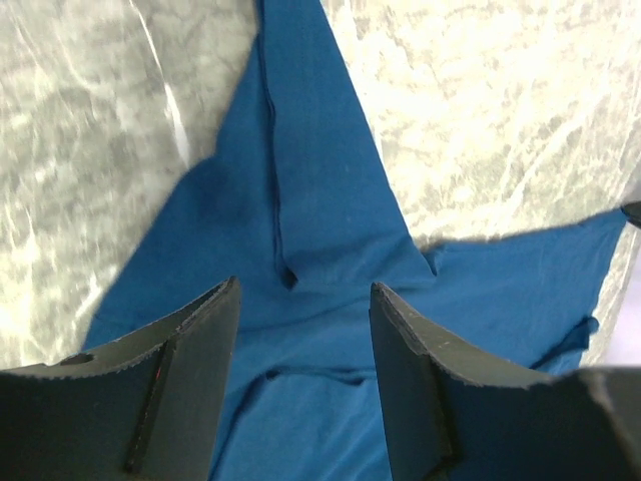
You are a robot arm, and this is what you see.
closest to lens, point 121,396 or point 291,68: point 121,396
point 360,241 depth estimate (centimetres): 23
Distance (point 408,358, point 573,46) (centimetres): 34
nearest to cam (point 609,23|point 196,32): point 196,32
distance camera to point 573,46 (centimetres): 31
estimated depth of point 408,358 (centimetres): 9
